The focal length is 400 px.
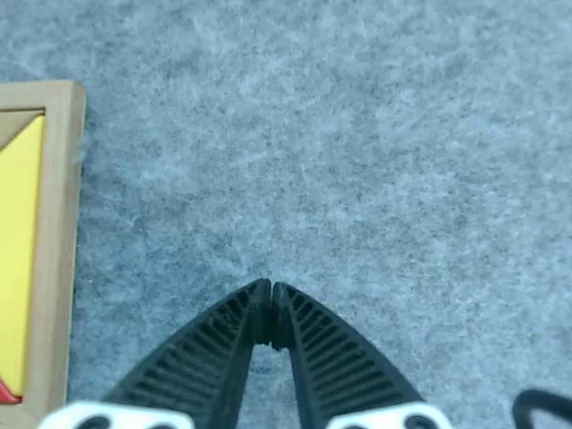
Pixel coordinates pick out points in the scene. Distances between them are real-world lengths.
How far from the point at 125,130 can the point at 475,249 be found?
0.13 metres

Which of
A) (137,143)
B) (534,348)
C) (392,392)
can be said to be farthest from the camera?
(137,143)

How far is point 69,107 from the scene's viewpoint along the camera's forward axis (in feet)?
0.48

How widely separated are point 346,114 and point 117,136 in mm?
85

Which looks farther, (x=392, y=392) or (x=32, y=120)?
(x=32, y=120)

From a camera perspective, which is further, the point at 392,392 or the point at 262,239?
the point at 262,239

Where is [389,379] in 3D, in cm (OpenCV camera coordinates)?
(2.0, 3.5, 8.7)

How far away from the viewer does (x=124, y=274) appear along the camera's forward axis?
0.468 feet

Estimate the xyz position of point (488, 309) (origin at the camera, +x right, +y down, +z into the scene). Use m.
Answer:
(0.062, 0.031, 0.131)

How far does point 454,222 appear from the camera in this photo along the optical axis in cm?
13.6

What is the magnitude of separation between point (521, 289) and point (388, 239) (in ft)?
0.15

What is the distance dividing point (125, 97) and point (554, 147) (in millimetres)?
154

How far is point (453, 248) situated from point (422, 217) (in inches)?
0.56

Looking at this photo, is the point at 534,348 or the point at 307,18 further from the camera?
the point at 307,18

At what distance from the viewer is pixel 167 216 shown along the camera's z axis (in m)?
0.14

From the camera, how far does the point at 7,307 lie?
134 mm

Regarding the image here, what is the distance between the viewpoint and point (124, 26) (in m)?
0.16

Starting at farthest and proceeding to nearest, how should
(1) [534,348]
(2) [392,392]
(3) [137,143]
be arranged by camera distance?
(3) [137,143] > (1) [534,348] > (2) [392,392]

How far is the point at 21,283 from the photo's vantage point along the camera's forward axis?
135mm

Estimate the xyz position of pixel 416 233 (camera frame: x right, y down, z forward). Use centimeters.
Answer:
(4.0, 0.6, 13.7)

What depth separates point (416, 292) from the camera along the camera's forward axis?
0.13 m

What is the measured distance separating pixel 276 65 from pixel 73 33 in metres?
0.08

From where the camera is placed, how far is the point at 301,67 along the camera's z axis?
0.15 meters
